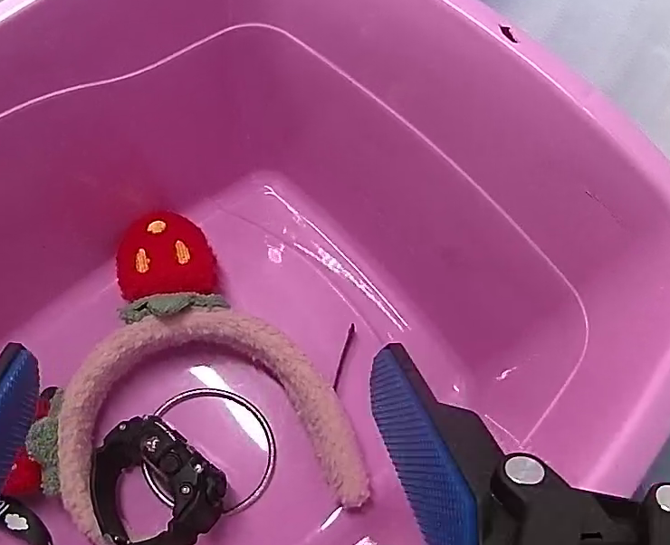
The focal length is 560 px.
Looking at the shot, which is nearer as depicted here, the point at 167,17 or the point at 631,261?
the point at 631,261

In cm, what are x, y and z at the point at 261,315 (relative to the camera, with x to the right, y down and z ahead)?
(-4.1, 2.4, 31.4)

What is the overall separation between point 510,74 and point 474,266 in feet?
0.318

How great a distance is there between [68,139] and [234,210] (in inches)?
5.10

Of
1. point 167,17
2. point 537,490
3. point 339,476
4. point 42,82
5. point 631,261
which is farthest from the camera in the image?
point 339,476

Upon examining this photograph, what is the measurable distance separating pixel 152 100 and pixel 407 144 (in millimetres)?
121

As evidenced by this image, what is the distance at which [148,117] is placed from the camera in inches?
9.91

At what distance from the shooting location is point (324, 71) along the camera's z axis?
24.4 centimetres

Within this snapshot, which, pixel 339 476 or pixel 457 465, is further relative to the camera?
pixel 339 476

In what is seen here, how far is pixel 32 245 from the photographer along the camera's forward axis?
0.255 metres

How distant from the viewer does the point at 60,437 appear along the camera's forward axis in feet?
0.796

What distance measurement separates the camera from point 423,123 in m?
0.220

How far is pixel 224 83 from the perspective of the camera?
10.59 inches

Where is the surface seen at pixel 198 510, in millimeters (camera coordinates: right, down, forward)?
(-57, 110, 233)

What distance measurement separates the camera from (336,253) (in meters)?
0.331

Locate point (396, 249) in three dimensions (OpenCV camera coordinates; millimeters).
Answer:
(32, -12, 293)

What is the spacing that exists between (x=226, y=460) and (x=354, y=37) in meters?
0.217

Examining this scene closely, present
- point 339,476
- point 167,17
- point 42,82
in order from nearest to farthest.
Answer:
point 42,82
point 167,17
point 339,476

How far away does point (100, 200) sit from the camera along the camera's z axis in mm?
270

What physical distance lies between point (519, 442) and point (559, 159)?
9.8 centimetres

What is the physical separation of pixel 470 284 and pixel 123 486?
20.6 cm

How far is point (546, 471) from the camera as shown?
8.2 cm

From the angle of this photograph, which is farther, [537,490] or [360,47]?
[360,47]
